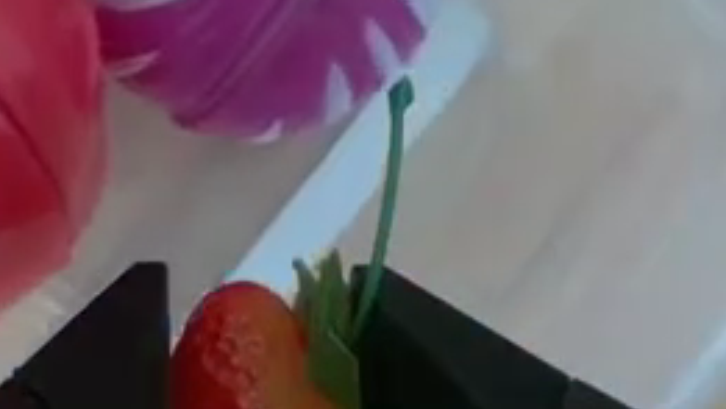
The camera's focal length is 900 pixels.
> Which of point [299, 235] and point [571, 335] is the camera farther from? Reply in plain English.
I'd go with point [571, 335].
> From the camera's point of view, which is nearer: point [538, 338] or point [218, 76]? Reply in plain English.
Point [218, 76] is closer to the camera.
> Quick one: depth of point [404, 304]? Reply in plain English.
About 96 mm from the camera.
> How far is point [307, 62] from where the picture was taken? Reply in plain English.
Close to 114 mm.
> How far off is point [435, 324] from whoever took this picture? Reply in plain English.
Roughly 91 mm from the viewpoint.
